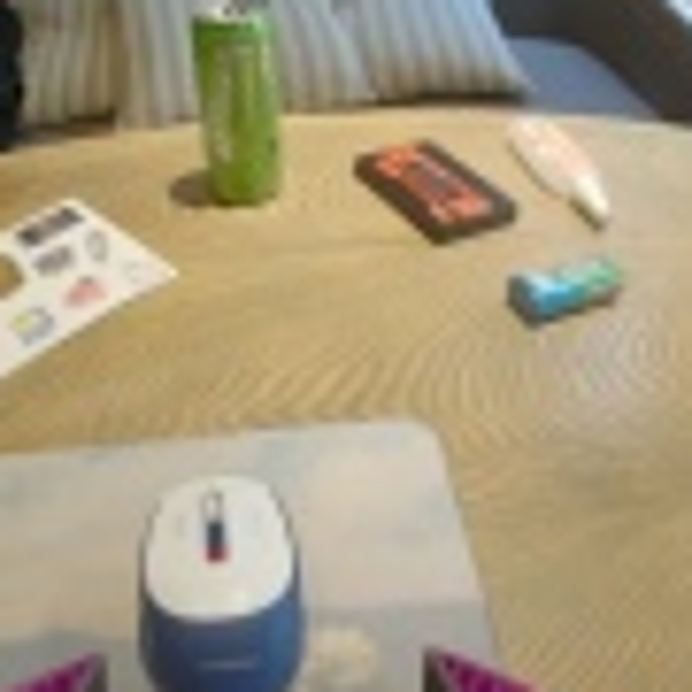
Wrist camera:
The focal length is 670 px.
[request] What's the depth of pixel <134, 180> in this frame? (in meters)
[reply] 0.530
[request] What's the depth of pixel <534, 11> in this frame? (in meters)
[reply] 1.388
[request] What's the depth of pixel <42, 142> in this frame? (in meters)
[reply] 1.078
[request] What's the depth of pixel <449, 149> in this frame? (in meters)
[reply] 0.580
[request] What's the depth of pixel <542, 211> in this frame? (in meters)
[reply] 0.511
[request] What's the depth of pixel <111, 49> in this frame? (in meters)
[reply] 1.151
